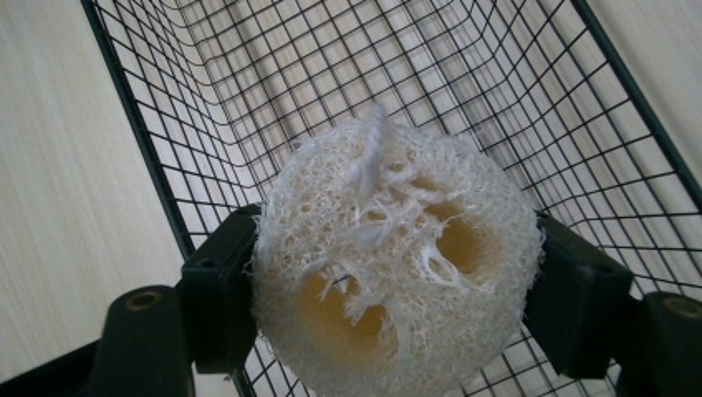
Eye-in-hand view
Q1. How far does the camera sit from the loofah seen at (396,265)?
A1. Estimated at 6.2 centimetres.

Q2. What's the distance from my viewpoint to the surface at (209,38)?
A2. Maybe 20.8 centimetres.

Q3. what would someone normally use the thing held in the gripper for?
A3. it's normally used for scrubbing, like washing skin or cleaning dishes.

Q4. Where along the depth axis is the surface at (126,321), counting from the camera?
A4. It's 5.6 centimetres away.

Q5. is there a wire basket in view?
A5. yes, there is

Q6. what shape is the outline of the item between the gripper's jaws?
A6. roughly round

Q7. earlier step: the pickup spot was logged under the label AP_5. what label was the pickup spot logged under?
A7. the pickup spot was logged under AP_5.

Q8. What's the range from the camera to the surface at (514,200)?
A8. Somewhere near 6.2 centimetres.

